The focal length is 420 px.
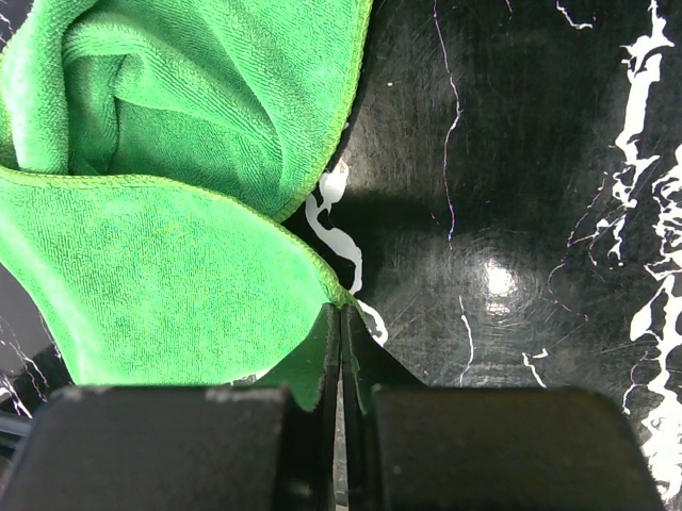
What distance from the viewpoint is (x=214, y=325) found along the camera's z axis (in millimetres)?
219

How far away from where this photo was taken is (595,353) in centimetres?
17.6

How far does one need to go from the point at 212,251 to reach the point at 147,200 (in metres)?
0.037

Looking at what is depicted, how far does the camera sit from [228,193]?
197 mm

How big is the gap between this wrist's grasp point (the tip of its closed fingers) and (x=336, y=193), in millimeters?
62

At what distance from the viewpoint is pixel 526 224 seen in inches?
6.48

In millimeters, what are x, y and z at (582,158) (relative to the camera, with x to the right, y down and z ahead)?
(86, -37, 149)

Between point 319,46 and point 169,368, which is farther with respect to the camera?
point 169,368

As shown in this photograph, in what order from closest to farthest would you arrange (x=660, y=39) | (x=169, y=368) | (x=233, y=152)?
1. (x=660, y=39)
2. (x=233, y=152)
3. (x=169, y=368)

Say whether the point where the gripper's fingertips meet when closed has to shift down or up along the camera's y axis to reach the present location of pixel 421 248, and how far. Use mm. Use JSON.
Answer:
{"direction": "up", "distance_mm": 24}

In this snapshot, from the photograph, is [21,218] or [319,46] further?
[21,218]

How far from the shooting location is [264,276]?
0.194m

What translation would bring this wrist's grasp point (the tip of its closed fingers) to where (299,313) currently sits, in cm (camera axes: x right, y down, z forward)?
(-1.9, 0.5, 4.5)

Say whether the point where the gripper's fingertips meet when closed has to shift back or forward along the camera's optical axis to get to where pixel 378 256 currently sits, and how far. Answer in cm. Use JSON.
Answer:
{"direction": "forward", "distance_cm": 4.3}

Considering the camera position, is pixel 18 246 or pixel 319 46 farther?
pixel 18 246

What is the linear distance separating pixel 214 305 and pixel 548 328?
158mm

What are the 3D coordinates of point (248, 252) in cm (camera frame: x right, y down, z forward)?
(-4.4, -0.3, 19.1)

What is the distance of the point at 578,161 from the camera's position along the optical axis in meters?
0.150

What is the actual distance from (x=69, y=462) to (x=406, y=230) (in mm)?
162

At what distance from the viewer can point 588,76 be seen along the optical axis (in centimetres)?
13.9

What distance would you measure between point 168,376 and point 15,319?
0.171 metres

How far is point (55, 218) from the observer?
0.190 meters

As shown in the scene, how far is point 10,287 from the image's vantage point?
300 millimetres

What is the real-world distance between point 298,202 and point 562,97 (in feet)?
0.358

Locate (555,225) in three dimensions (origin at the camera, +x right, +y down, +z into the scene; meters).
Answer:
(0.082, -0.014, 0.161)

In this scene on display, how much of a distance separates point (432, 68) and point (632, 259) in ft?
0.343

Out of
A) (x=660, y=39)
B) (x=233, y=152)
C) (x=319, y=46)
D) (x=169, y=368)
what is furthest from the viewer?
(x=169, y=368)
